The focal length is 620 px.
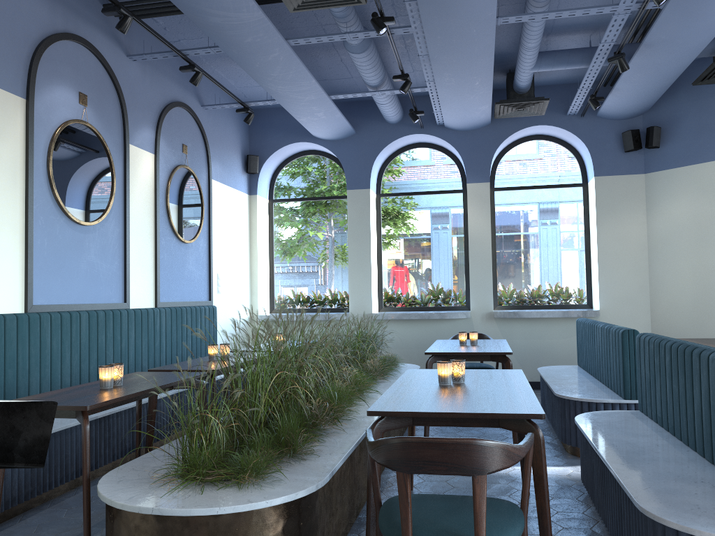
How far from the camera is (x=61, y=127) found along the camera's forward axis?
4.78 m

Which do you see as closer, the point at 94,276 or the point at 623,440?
the point at 623,440

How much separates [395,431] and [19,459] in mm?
4272

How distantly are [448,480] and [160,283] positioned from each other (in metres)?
3.59

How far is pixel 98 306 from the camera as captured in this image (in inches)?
204

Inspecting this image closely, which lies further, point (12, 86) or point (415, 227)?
point (415, 227)

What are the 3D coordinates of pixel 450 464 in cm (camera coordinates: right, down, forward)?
(28, 59, 185)

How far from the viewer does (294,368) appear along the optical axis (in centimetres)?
319

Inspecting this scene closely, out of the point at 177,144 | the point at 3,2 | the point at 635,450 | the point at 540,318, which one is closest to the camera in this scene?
the point at 635,450

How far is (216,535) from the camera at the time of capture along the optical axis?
224 cm

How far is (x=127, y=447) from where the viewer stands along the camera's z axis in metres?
4.58

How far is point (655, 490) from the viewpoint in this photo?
93.7 inches

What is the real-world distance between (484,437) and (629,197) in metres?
4.12

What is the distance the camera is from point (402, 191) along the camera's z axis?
881 centimetres

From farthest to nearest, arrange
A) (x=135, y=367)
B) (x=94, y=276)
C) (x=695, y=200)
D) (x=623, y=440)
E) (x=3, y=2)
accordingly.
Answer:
1. (x=695, y=200)
2. (x=135, y=367)
3. (x=94, y=276)
4. (x=3, y=2)
5. (x=623, y=440)

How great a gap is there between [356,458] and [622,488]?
135 centimetres

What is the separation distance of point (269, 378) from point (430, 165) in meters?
6.20

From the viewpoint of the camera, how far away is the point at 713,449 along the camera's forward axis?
2.69 metres

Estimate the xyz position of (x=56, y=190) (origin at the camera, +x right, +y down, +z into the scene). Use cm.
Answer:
(-228, -59, 470)

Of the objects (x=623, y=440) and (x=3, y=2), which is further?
(x=3, y=2)

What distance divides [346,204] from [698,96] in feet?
15.1

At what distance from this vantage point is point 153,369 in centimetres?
418

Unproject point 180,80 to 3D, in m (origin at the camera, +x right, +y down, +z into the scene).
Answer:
(-1.94, -2.05, 6.78)
